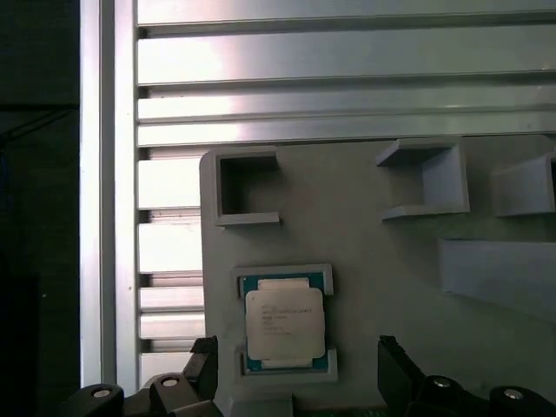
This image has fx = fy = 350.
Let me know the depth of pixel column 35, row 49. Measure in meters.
1.101 m.
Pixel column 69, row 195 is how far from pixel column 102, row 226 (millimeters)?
1003 mm.
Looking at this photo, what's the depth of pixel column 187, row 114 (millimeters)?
220 mm.
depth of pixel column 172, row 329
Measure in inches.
8.3 in.
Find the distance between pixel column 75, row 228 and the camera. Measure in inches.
41.6 in.
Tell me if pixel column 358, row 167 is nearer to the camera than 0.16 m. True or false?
False.
